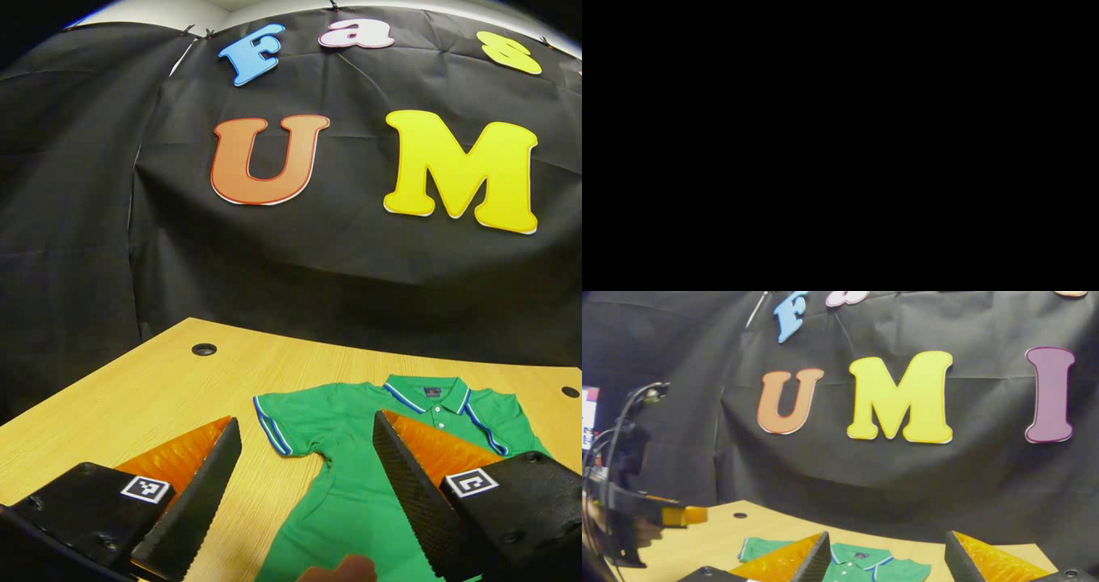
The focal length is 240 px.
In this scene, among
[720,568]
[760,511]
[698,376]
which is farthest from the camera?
[698,376]

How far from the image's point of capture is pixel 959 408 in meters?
0.585

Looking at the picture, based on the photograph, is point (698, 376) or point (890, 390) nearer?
point (890, 390)

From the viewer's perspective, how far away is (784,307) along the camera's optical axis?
109.1cm

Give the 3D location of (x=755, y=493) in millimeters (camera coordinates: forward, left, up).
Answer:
(1014, 407, -297)

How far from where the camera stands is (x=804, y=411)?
2.923ft

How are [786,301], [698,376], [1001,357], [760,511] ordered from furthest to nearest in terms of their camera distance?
[786,301], [698,376], [760,511], [1001,357]

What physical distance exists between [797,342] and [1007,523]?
1.148 m

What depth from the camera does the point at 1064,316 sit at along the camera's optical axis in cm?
36.0

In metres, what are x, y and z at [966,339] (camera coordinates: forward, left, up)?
(0.578, -0.371, 0.345)

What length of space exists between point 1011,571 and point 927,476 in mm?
591

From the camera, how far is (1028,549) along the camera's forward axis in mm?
442

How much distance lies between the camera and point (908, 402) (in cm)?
67.3

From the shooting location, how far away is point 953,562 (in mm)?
111

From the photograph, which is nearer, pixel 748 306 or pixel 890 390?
pixel 890 390

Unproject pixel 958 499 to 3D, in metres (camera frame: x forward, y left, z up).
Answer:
(0.596, -0.335, -0.215)

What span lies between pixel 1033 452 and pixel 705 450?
131.0 cm

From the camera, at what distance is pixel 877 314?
30.06 inches

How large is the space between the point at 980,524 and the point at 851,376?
0.710 m

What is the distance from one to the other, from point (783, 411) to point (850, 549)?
0.637m

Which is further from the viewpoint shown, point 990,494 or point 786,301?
point 786,301

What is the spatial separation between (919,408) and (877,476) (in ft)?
0.877

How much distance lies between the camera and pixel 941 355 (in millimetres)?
622
